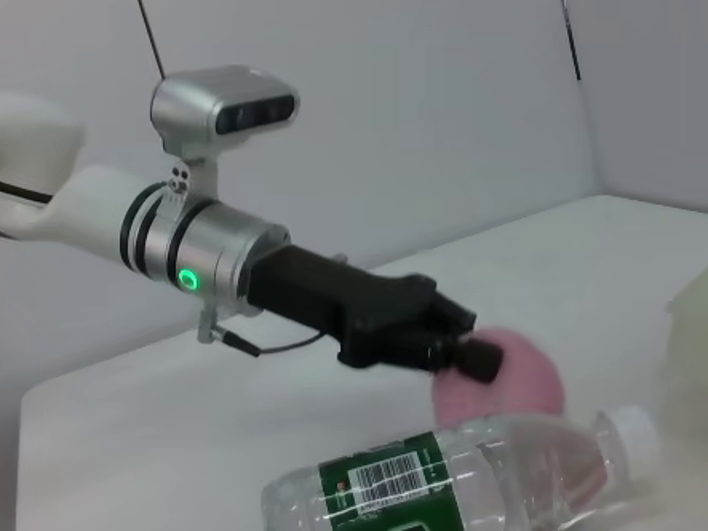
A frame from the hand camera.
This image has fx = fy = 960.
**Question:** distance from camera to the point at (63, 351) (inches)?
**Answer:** 35.3 in.

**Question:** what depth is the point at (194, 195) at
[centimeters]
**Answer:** 53.8 cm.

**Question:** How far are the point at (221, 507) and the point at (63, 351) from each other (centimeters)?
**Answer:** 39.7 cm.

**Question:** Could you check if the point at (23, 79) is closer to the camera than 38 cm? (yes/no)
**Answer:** No.

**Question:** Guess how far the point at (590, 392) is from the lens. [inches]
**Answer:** 22.6 in.

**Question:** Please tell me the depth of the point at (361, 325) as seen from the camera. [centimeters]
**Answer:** 50.1 cm.

